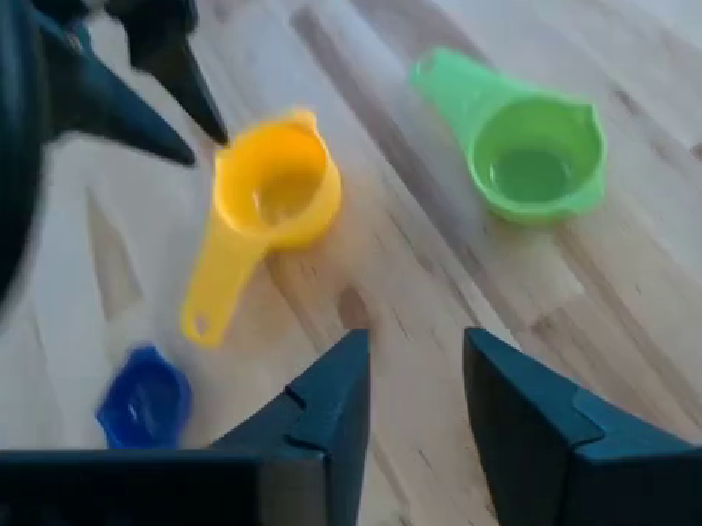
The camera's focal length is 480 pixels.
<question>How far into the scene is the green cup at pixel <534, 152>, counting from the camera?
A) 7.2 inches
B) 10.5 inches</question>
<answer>B</answer>
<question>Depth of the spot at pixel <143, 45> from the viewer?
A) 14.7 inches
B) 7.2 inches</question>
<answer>B</answer>
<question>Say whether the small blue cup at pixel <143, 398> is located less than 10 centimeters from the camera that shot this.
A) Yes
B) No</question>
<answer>B</answer>
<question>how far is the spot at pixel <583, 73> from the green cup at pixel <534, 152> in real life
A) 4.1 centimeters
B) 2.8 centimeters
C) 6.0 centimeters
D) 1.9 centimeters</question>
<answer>C</answer>
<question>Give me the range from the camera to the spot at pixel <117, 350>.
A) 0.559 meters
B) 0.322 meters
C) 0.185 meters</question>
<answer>B</answer>
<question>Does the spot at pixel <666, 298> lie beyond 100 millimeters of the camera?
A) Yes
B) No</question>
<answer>A</answer>
